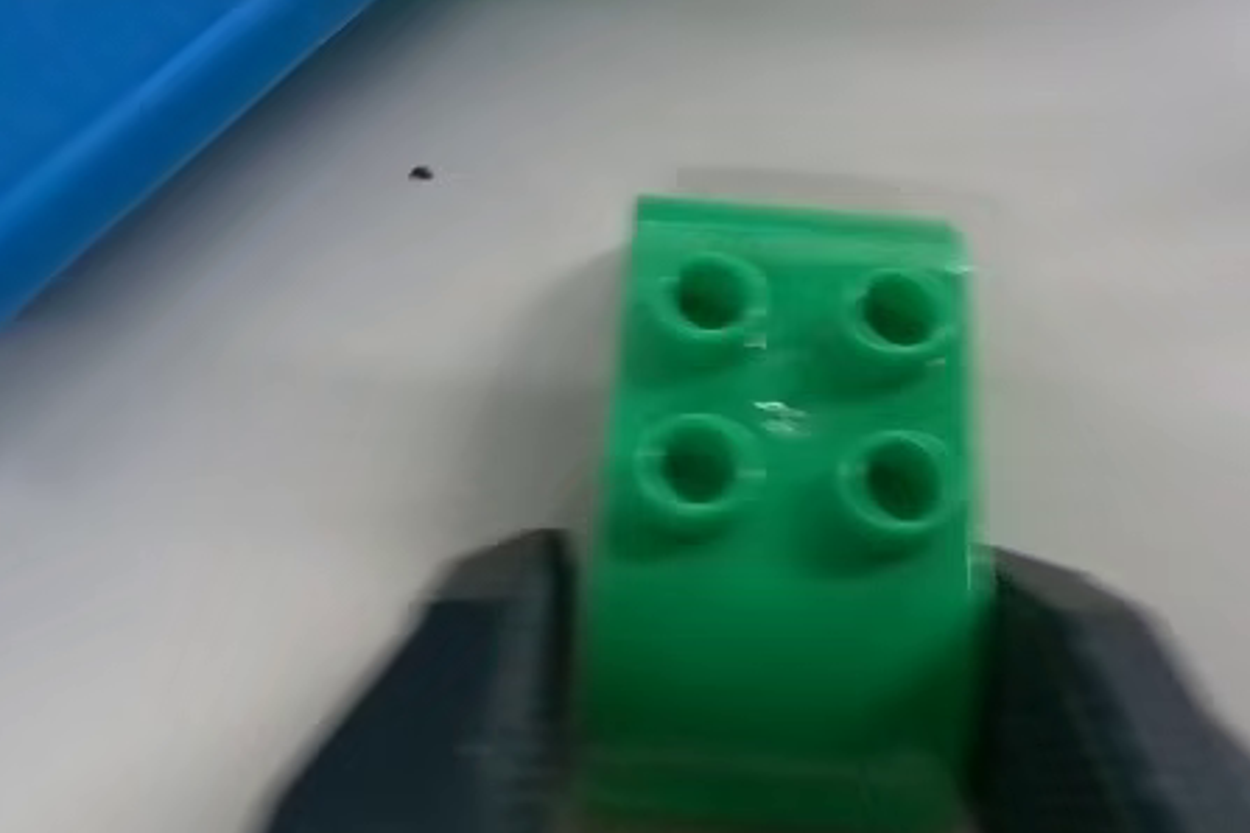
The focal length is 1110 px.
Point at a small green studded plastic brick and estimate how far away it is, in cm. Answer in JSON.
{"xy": [784, 582], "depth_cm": 8.7}
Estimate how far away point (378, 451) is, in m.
0.114
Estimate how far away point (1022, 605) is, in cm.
8.4
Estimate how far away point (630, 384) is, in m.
0.095
